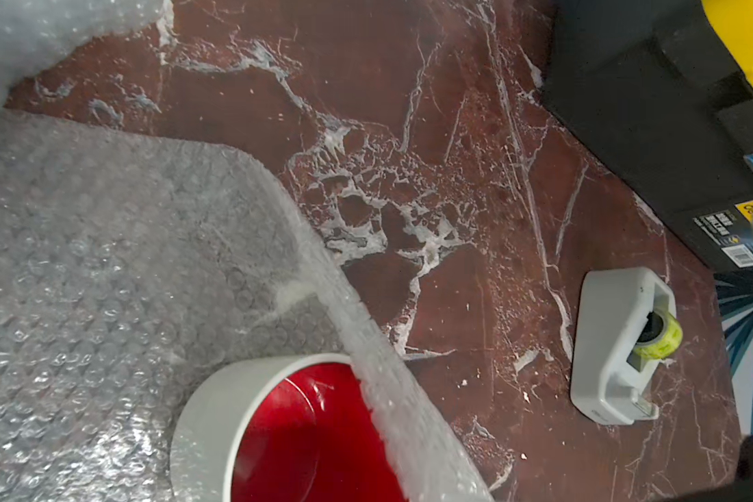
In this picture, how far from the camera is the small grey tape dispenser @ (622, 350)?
362 millimetres.
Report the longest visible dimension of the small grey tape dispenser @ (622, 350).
119 millimetres.
